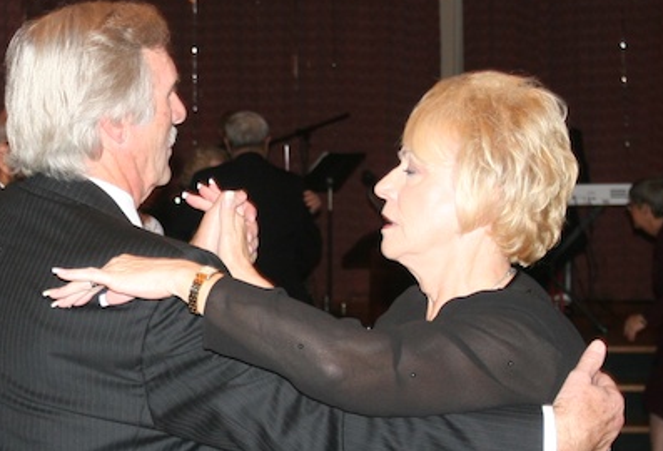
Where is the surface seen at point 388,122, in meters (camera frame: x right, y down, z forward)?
(0.42, -0.76, 11.89)

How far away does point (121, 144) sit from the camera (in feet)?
5.88

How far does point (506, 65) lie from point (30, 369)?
1034cm

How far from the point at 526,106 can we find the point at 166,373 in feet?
1.83

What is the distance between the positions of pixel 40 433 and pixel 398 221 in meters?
0.50

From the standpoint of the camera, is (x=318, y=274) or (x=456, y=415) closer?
(x=456, y=415)

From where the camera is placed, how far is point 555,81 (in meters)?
11.9

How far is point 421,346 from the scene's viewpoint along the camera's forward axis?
5.47 ft

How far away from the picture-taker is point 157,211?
6547 millimetres

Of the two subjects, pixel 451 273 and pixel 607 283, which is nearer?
pixel 451 273

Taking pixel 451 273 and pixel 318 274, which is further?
pixel 318 274

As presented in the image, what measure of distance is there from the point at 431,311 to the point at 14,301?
1.73 ft

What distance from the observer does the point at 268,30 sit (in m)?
11.9

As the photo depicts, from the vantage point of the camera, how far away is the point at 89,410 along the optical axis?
1.65 m

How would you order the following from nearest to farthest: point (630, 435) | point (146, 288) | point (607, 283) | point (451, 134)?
point (146, 288) < point (451, 134) < point (630, 435) < point (607, 283)

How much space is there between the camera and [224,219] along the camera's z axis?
191cm

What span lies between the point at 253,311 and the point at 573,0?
1060 cm

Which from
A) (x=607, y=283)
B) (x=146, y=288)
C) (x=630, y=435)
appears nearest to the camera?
(x=146, y=288)

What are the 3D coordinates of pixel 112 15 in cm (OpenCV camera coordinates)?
(-24, -23, 179)

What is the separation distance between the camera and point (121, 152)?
70.7 inches

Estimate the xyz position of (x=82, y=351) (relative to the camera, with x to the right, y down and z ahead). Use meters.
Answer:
(-0.26, 0.13, 1.64)

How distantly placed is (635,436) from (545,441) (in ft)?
22.4

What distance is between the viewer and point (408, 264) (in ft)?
6.44
